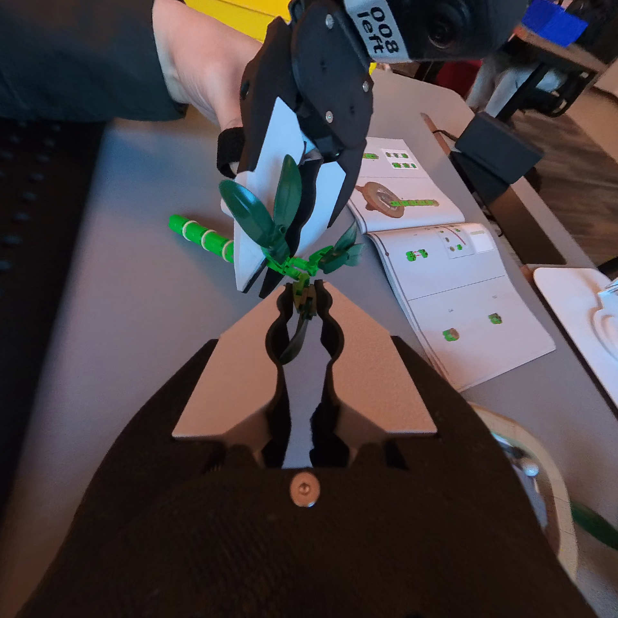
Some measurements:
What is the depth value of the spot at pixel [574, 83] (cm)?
181.7
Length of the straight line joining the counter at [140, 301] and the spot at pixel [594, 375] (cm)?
47.9
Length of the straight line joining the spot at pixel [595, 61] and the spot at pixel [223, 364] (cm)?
293.7
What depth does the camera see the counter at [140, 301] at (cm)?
20.3
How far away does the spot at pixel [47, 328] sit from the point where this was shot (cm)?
17.3
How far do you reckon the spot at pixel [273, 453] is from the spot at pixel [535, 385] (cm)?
27.4
